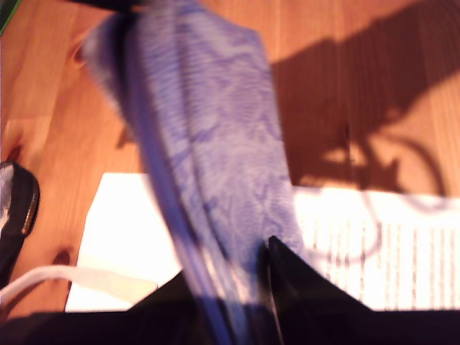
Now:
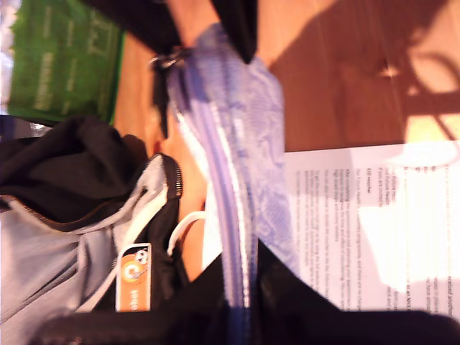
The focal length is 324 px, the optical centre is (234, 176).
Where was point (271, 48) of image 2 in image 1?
hidden
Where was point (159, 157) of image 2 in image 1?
[9, 168]
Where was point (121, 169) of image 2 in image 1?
out of view
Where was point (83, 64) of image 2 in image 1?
out of view
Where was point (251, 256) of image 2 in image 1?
moved
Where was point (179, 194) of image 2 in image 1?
[25, 231]
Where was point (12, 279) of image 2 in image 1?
out of view
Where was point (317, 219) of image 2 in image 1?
hidden
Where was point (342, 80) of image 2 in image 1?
[293, 138]
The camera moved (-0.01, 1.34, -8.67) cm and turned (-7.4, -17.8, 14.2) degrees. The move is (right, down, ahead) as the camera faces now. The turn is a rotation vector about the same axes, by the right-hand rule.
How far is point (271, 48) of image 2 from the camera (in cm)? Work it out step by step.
Match in image 1: hidden, so can't triangulate
Depth ≈ 31.5 cm
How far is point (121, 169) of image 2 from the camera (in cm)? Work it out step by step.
Match in image 1: out of view, so can't triangulate
Depth ≈ 35.9 cm
